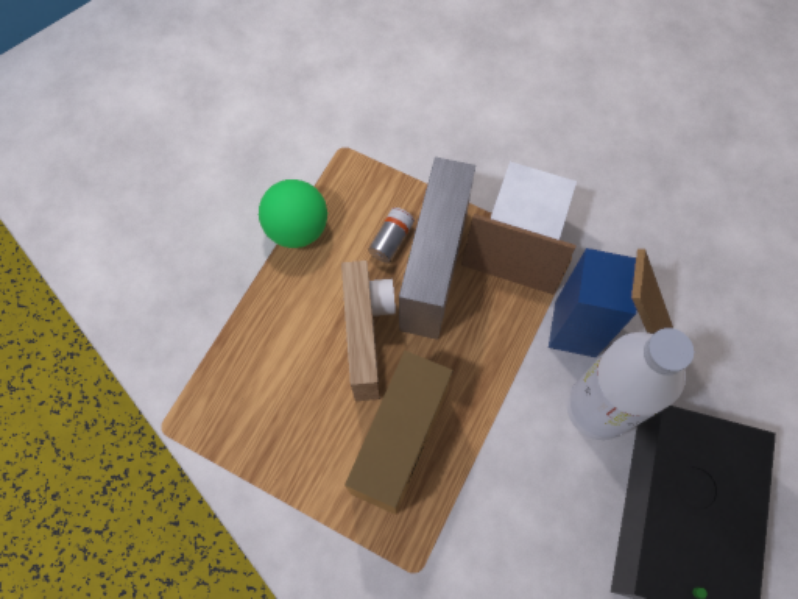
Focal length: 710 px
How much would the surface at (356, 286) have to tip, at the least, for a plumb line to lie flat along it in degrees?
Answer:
~90 deg.
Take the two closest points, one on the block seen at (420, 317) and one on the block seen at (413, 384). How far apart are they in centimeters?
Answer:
~4 cm.
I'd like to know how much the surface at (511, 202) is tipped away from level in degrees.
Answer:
~0 deg.
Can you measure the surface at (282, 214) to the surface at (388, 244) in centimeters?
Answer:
~11 cm.
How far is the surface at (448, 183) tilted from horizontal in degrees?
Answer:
~0 deg.
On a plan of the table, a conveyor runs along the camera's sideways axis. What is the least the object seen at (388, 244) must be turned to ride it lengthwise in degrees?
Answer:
~62 deg.
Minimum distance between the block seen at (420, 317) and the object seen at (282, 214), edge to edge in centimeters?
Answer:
~9 cm.
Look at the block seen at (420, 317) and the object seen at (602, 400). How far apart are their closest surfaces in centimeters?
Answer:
~13 cm.
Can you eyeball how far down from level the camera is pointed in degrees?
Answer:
~69 deg.
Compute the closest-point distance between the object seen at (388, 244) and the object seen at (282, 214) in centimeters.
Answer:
~5 cm.
